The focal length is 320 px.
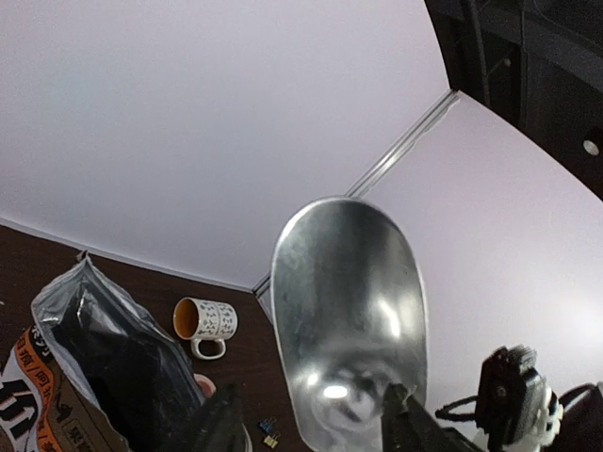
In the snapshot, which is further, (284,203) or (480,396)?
(284,203)

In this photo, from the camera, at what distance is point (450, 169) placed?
2.832ft

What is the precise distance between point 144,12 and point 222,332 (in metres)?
0.626

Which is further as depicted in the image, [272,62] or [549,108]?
[549,108]

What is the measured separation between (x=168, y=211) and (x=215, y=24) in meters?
0.405

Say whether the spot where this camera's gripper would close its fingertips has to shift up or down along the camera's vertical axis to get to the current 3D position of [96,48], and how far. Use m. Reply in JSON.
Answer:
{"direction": "up", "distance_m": 0.350}

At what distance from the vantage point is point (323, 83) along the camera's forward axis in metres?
0.667

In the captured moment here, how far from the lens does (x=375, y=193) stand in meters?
0.972

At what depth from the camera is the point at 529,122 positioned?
2458mm

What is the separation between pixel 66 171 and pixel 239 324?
1.869 ft

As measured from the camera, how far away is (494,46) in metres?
2.254

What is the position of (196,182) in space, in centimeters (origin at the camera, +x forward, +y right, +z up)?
(65.8, -24.8, 11.7)

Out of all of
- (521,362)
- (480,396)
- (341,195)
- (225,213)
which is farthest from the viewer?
(341,195)

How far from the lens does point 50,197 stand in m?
0.463

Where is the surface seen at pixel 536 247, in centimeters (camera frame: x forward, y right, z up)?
(67.8, 58.8, -2.9)

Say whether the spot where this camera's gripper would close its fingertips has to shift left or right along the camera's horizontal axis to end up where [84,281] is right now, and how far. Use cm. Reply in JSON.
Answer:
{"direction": "left", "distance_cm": 15.5}

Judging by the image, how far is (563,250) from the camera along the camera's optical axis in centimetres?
63.5

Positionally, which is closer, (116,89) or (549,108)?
(116,89)

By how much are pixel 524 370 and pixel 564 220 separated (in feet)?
2.539

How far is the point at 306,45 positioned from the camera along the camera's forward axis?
22.69 inches

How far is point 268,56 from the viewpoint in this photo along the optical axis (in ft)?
1.807

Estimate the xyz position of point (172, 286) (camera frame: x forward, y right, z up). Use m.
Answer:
(0.717, -0.333, -0.124)

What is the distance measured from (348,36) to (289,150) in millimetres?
306

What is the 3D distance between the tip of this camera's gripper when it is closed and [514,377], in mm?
113

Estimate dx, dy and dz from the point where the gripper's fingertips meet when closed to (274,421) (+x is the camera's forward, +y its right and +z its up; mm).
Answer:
(513, -77, -350)

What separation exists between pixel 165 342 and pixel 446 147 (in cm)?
93.5

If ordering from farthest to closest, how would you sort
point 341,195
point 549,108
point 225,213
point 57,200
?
point 549,108, point 341,195, point 225,213, point 57,200
